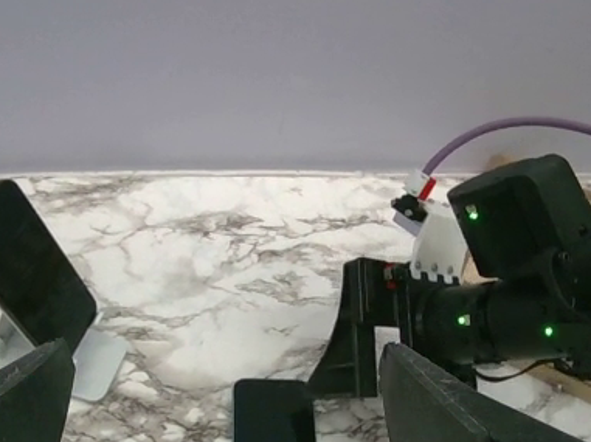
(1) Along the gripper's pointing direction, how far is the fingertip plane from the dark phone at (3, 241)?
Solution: Looking down the gripper's axis, the fingertips are behind the dark phone at (3, 241) by 217 mm.
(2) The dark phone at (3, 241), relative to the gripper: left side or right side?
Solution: Aligning the TCP with the dark phone at (3, 241) requires a shift to the left.
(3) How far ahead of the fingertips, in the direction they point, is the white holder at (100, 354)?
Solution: In the pointing direction, the distance still to close between the jaws and the white holder at (100, 354) is 217 mm.
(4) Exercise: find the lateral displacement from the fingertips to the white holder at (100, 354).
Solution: Compared with the fingertips, the white holder at (100, 354) sits off to the side by 128 mm to the left.
